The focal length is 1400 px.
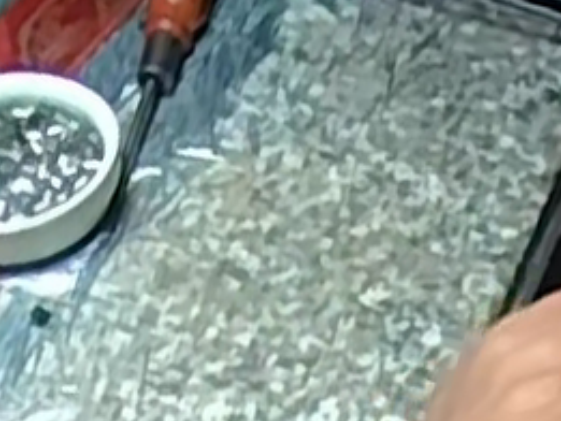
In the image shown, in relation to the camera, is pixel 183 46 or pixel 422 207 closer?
pixel 422 207

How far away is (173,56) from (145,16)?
4.2cm

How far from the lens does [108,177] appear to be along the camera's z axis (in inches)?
18.21

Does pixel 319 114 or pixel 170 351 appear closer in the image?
pixel 170 351

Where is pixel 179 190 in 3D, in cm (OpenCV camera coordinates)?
(-3.4, -0.7, 47.7)

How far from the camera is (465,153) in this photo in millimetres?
481

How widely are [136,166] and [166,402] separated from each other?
107 mm

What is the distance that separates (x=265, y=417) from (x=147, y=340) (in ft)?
0.162

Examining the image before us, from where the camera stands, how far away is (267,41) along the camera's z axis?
1.757 feet

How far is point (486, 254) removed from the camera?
0.446 m

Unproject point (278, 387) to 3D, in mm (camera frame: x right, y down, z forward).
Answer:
(-1, 53, 413)

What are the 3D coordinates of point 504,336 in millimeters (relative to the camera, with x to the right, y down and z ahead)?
(37, 21, 231)

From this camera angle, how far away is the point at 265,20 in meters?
0.543

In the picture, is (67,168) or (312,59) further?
(312,59)

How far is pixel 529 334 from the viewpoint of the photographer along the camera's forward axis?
22.8 centimetres

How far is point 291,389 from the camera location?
1.353 ft

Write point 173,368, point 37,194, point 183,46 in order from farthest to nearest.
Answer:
point 183,46
point 37,194
point 173,368

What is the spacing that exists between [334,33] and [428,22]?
3.6cm

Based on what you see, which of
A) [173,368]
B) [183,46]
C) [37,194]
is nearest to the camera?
[173,368]

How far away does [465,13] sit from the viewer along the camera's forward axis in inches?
21.16

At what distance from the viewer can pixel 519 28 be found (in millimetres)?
525

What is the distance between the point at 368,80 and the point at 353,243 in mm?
85

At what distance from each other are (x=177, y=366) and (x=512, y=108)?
159mm
